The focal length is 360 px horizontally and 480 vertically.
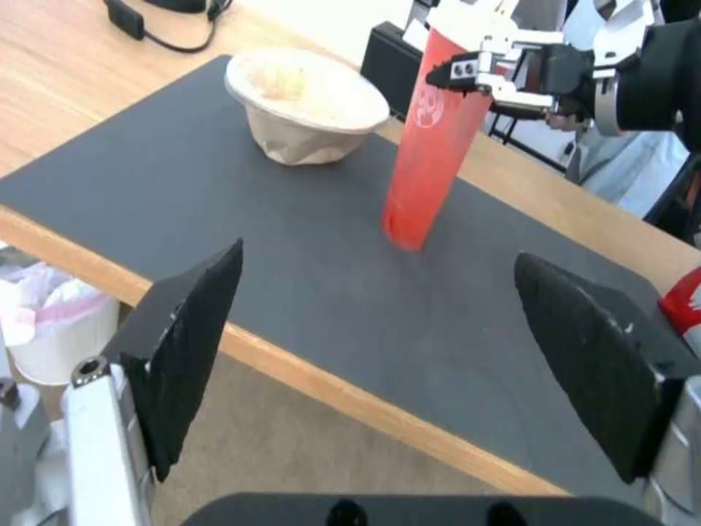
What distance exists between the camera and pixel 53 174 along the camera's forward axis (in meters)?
0.295

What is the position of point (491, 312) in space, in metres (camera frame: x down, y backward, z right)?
(0.038, -0.390, 0.157)

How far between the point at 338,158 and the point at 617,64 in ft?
0.952

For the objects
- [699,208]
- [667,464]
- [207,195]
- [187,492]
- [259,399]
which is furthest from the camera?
[699,208]

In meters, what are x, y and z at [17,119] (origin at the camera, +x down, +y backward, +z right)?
(-0.100, -0.324, -0.300)

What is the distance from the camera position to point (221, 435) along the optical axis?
3.268 ft

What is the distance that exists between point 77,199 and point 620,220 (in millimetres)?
922

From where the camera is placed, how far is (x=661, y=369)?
2.99 inches

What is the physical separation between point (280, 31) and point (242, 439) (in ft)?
2.617

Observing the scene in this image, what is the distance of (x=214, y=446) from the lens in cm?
97.3

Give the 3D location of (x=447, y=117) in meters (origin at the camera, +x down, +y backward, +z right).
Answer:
(-0.101, -0.327, 0.092)

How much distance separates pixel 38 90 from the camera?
14.15 inches

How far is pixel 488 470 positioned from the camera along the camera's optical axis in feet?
0.932

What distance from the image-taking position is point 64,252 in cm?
26.9

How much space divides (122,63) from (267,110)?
23.5cm

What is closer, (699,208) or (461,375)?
(461,375)

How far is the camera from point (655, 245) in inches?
28.93

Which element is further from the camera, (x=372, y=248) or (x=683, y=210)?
(x=683, y=210)

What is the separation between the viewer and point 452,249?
442 millimetres

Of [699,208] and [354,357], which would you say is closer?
[354,357]

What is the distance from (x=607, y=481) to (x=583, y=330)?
0.285m

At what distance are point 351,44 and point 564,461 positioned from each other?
28.03 inches

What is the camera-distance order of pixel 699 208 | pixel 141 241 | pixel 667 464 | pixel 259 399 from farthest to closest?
pixel 699 208 > pixel 259 399 > pixel 141 241 > pixel 667 464
